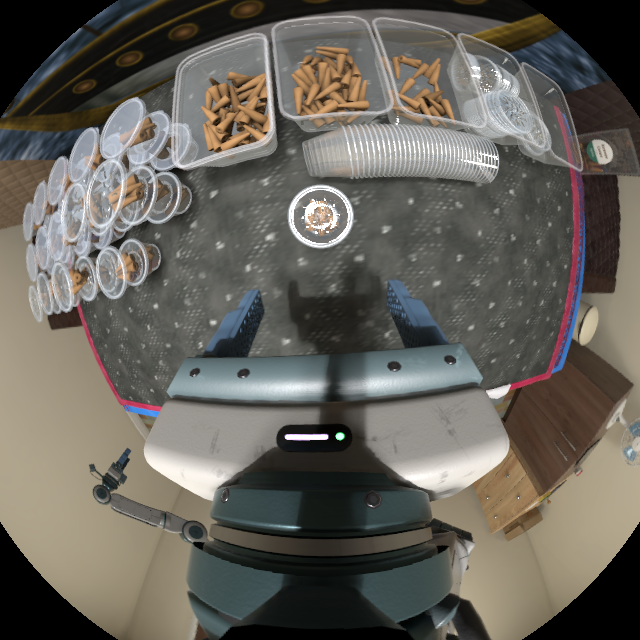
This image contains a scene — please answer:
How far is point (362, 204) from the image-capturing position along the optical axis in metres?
0.26

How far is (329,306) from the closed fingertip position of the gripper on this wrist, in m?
0.15

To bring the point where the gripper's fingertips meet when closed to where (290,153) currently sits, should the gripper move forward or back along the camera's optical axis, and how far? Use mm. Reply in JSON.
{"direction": "forward", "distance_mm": 72}

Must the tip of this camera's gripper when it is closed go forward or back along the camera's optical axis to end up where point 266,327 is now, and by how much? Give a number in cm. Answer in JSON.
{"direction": "forward", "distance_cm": 16.5}

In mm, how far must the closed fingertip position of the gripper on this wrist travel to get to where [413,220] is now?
193

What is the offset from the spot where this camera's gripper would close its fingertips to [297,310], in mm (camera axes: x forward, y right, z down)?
(153, -34, 4)

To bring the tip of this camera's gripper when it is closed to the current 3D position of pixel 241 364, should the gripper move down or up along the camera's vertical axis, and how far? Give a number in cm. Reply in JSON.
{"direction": "down", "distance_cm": 3.3}

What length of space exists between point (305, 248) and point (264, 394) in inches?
9.69

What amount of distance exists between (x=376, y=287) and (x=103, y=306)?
0.53 metres

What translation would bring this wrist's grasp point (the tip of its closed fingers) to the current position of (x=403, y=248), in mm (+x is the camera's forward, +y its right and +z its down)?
(115, 108, -77)

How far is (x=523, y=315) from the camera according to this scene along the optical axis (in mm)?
303

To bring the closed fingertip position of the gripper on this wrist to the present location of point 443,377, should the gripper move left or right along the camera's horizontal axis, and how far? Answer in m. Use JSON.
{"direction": "right", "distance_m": 0.036}

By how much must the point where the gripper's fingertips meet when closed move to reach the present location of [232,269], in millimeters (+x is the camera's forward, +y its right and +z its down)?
(133, -125, -53)

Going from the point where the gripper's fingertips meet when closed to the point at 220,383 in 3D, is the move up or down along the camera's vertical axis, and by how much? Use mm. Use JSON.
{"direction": "down", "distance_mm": 39}

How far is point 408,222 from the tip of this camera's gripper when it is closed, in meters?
0.19

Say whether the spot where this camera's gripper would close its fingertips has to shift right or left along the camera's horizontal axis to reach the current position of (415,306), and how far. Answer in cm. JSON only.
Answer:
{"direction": "right", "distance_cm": 5.1}

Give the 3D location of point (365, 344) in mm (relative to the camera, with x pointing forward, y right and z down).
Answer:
(333, 68, 36)

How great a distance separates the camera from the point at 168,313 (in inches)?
12.79

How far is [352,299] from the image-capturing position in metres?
0.31

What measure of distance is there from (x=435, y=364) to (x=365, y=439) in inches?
1.41
